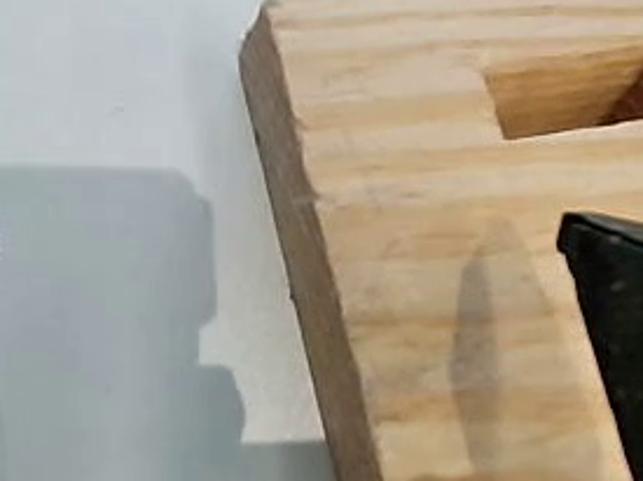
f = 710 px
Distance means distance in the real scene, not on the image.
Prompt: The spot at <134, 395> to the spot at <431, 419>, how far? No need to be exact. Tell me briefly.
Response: About 5 cm.

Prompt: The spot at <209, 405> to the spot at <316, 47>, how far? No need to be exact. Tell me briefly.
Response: About 6 cm.

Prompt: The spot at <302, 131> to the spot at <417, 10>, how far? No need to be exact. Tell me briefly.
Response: About 3 cm.

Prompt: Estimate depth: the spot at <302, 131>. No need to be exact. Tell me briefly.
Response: Close to 11 cm.

